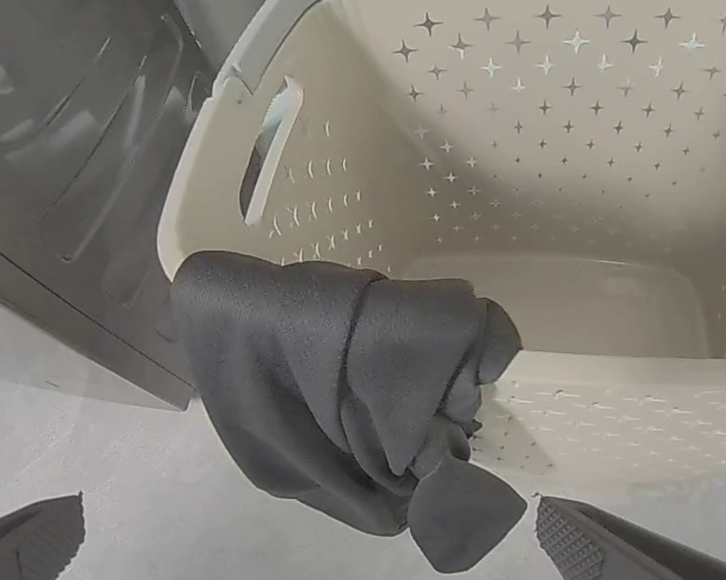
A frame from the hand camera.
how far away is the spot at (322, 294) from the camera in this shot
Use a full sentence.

The camera sees the spot at (322, 294) at a depth of 6.4in.

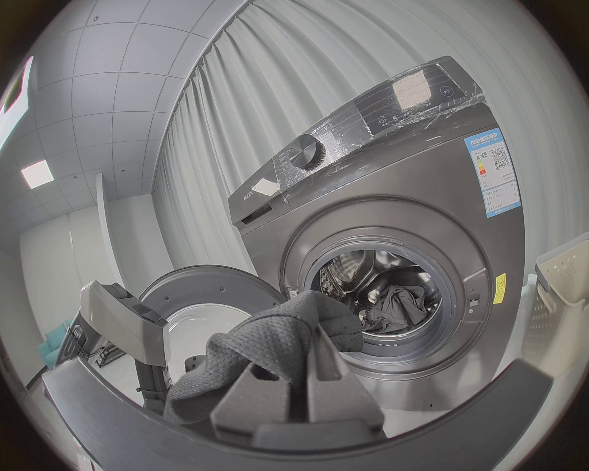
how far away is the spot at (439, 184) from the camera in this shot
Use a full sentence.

The camera sees the spot at (439, 184) at a depth of 6.7in.

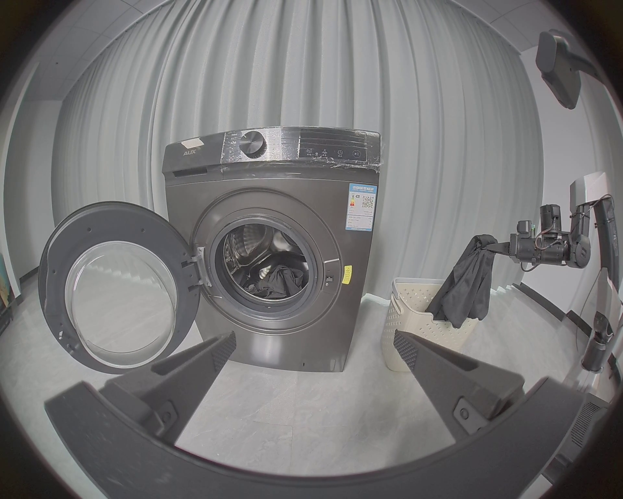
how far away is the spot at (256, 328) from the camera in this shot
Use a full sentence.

The camera sees the spot at (256, 328) at a depth of 21.4in.

